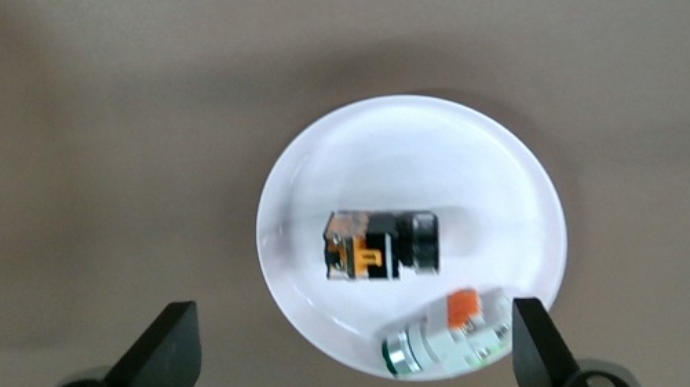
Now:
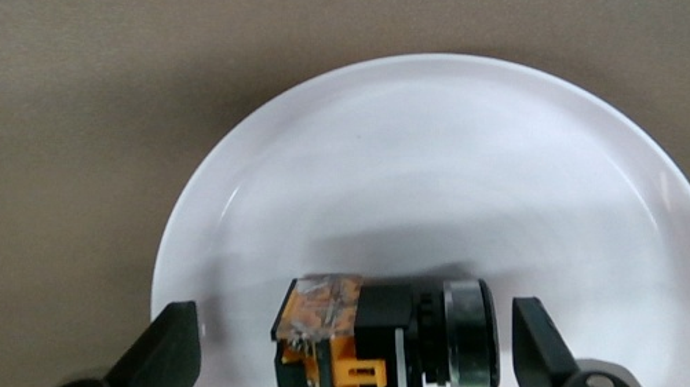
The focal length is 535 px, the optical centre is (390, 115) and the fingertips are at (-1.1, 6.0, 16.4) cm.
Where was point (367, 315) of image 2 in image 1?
[372, 228]
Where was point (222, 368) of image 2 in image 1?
[290, 261]
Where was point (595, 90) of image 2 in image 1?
[504, 117]
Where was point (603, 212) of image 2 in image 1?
[504, 182]
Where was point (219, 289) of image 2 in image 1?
[291, 216]
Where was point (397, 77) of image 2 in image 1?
[394, 105]
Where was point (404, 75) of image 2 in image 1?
[397, 104]
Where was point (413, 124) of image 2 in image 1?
[402, 129]
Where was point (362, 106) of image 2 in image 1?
[374, 119]
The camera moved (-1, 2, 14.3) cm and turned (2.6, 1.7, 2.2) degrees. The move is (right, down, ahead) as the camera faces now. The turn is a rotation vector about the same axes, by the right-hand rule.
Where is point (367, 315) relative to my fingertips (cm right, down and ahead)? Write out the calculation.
Same point in image 1: (372, 228)
Lens distortion: small
With the camera's turn undone = (372, 228) rotated by (-2.6, -1.7, -2.2) degrees = (361, 255)
Disparity in y = 255 - 315 = -60 px
Pixels from centre = 255 - 115 = 140 px
Depth = (focal length * move down - pixels from centre * move ahead) / disparity = (535 * 2 - 140 * 14.3) / (-60) = (1070 - 2002) / (-60) = -932 / (-60) = 15.5 cm
Right of the camera = (x - centre x) * depth / focal length = (367 - 390) * 15.5 / 535 = -0.7 cm
Down from the camera = (y - centre y) * depth / focal length = (315 - 115) * 15.5 / 535 = 5.8 cm
Offset = (right, down, depth) - fingertips = (-0.7, 5.8, 15.5) - (-1.1, 6.0, 16.4) = (0.4, -0.2, -0.9) cm
Between the fingers? yes
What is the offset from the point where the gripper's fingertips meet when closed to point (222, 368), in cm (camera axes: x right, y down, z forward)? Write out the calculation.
Same point in image 1: (290, 261)
Lens distortion: small
With the camera's turn undone = (290, 261) rotated by (-2.6, -1.7, -2.2) degrees = (278, 293)
Disparity in y = 293 - 368 = -75 px
Pixels from centre = 293 - 115 = 178 px
Depth = (focal length * move down - pixels from centre * move ahead) / disparity = (535 * 2 - 178 * 14.3) / (-75) = (1070 - 2545.4) / (-75) = -1475.4 / (-75) = 19.7 cm
Right of the camera = (x - centre x) * depth / focal length = (222 - 390) * 19.7 / 535 = -6.2 cm
Down from the camera = (y - centre y) * depth / focal length = (368 - 115) * 19.7 / 535 = 9.3 cm
Offset = (right, down, depth) - fingertips = (-6.2, 9.3, 19.7) - (-1.1, 6.0, 16.4) = (-5.1, 3.3, 3.3) cm
Between the fingers? no
